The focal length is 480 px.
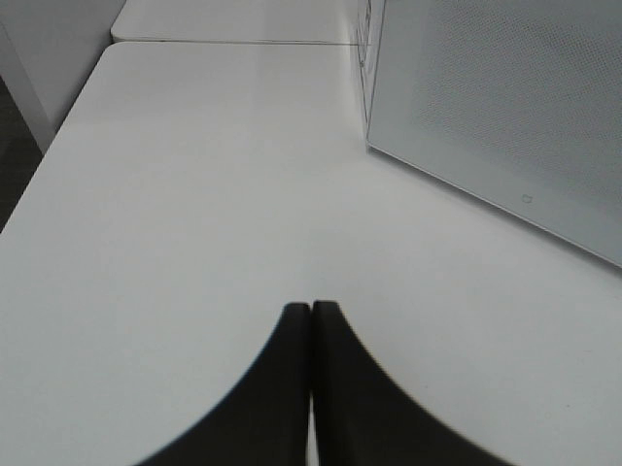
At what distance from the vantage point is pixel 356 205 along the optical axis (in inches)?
19.38

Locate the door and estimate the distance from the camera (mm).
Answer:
(505, 97), 378 mm

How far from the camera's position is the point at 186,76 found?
65.3 cm

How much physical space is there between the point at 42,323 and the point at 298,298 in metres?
0.210

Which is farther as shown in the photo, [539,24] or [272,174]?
[272,174]

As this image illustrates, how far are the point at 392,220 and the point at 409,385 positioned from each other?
0.168 meters

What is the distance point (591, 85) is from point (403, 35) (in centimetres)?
16.2

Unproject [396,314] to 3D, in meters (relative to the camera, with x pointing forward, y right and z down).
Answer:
(0.405, 0.073, 0.086)

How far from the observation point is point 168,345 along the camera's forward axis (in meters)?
0.382

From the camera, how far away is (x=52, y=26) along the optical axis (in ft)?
1.908

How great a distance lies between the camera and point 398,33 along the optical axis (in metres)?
0.429

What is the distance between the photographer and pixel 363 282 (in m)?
0.427

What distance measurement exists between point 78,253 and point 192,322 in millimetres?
137

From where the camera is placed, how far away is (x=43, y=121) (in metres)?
0.574

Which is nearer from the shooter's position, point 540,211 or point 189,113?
point 540,211

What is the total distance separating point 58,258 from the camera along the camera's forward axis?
17.34 inches

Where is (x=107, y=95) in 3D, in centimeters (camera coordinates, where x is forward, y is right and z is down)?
(61.9, -25.8, -14.9)

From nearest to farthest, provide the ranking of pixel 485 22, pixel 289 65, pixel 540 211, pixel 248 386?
pixel 248 386 < pixel 485 22 < pixel 540 211 < pixel 289 65
